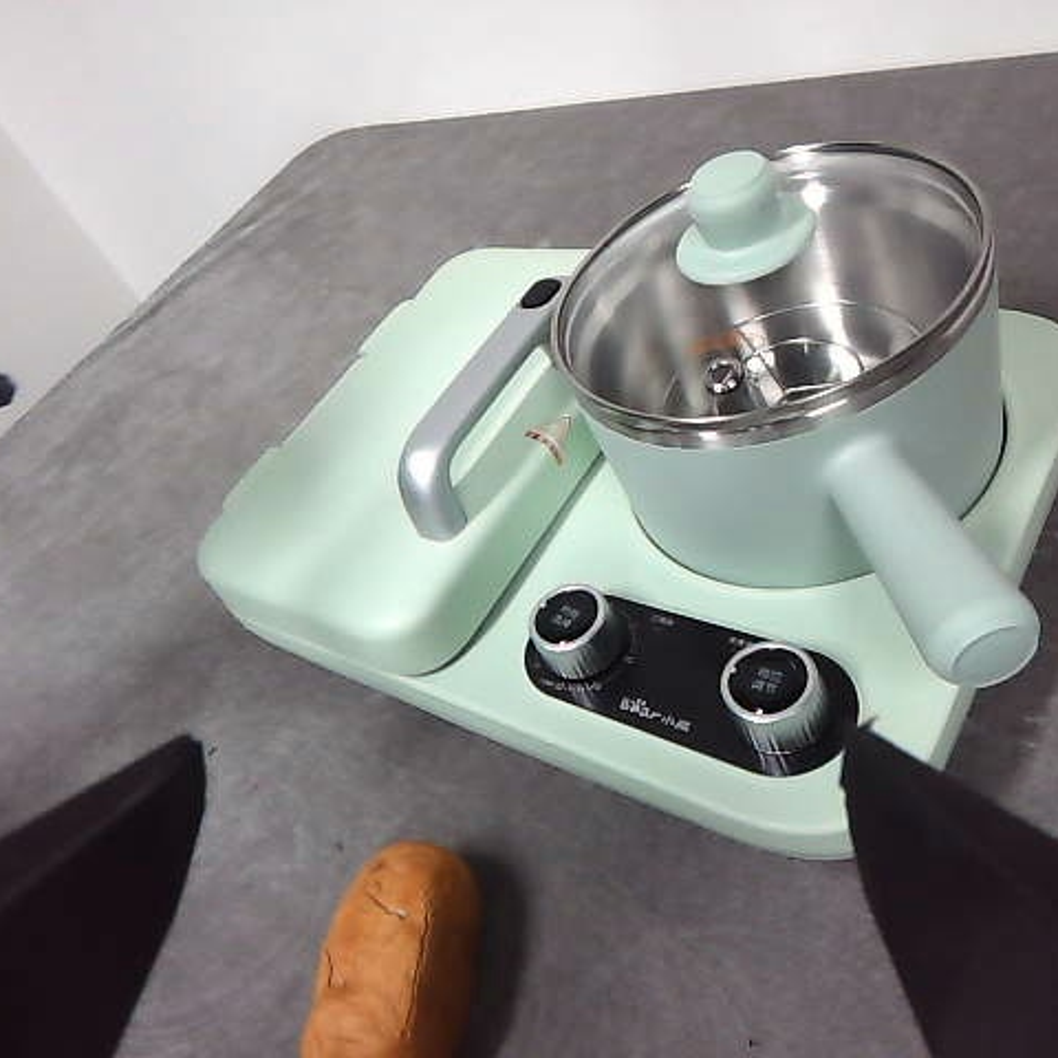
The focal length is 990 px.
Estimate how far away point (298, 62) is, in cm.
102.9
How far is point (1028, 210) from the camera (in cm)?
55.0
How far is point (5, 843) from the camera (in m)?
0.094
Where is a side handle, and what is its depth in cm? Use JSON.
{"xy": [424, 468], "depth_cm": 41.0}
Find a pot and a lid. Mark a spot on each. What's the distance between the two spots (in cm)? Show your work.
Pot: at (776, 342), depth ≈ 36.3 cm
Lid: at (781, 292), depth ≈ 35.2 cm
Difference in the image plane ≈ 1.6 cm
Depth difference = 36.3 - 35.2 = 1.1 cm
Distance = √(difference in the image plane² + depth difference²) = √(1.6² + 1.1²) = 1.9 cm
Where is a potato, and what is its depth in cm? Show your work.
Pixel: (395, 981)
Opposite edges: (326, 941), (472, 974)
Span in the image = √((472 - 326)² + (974 - 941)²) = 150 px
Real span ≈ 5.6 cm
Depth = focal length · real span / span in the image = 990 · 5.6 / 150 = 37.0 cm
